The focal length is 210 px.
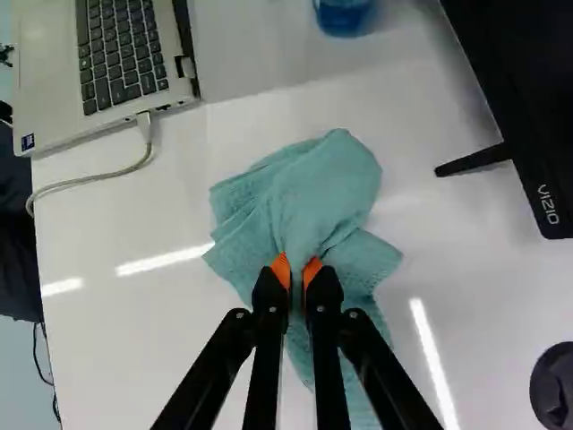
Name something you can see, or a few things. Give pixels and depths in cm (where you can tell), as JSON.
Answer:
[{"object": "laptop", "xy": [121, 58], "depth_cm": 24.2}, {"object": "green towel", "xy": [331, 184]}]

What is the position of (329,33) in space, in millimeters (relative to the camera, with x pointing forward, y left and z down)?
(254, -41, -228)

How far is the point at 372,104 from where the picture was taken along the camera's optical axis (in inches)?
9.43

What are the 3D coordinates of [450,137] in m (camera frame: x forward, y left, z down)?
(0.231, -0.169, -0.093)

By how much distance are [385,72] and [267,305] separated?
28.0 cm

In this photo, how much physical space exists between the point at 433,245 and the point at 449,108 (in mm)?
154

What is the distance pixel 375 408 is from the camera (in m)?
0.10

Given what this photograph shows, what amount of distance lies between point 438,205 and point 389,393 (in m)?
0.20

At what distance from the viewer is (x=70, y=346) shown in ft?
0.68

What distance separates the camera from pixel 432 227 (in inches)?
8.59

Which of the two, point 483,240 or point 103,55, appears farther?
point 103,55

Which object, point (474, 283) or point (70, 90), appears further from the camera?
point (70, 90)

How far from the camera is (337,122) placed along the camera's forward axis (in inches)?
9.34

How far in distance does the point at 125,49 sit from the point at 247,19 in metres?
0.15

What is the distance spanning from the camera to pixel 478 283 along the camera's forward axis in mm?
209

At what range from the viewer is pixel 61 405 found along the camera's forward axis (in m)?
0.20

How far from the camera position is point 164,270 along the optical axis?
21.7 cm

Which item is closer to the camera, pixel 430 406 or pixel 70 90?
pixel 430 406
